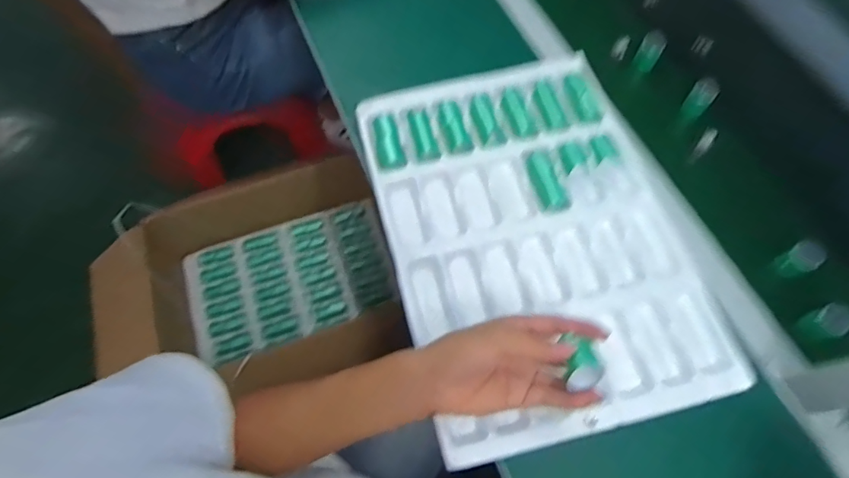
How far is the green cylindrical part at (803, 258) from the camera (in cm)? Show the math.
Edge pixels: (778, 275), (820, 244)
True size ≈ 5.8 cm
Size in the image = sqrt((820 - 778)^2 + (275 - 244)^2) = 52 px
Focal length ≈ 480 px
Distance = focal length * true size / size in the image = 480 * 5.8 / 52 = 53.5 cm
